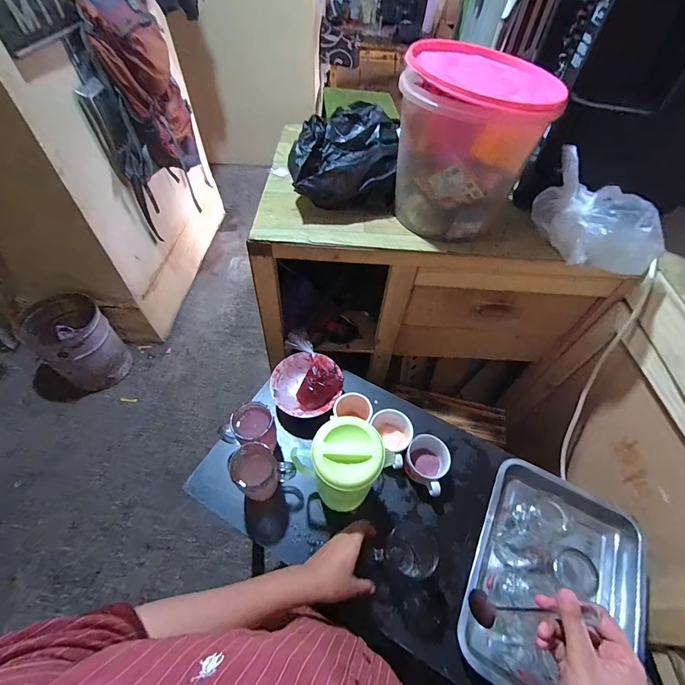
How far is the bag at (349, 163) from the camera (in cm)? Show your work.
Edges: (288, 157), (397, 157)
Physical size ≈ 22.3 cm
Size in pixels = 397 - 288 = 109 px
Focal length ≈ 350 px
Distance from the camera = focal length × physical size / size in pixels = 350 × 22.3 / 109 = 71.6 cm
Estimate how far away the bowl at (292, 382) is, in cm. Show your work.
Edges: (269, 385), (342, 385)
Physical size ≈ 15.9 cm
Size in pixels = 342 - 269 = 73 px
Distance from the camera = focal length × physical size / size in pixels = 350 × 15.9 / 73 = 76.2 cm
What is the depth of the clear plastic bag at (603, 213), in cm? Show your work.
Edges: (542, 191), (647, 270)
Physical size ≈ 22.8 cm
Size in pixels = √((647 - 542)² + (270 - 191)²) = 131 px
Distance from the camera = focal length × physical size / size in pixels = 350 × 22.8 / 131 = 60.9 cm
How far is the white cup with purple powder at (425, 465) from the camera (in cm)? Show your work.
Edges: (430, 434), (430, 496)
Physical size ≈ 12.1 cm
Size in pixels = 496 - 434 = 62 px
Distance from the camera = focal length × physical size / size in pixels = 350 × 12.1 / 62 = 68.3 cm
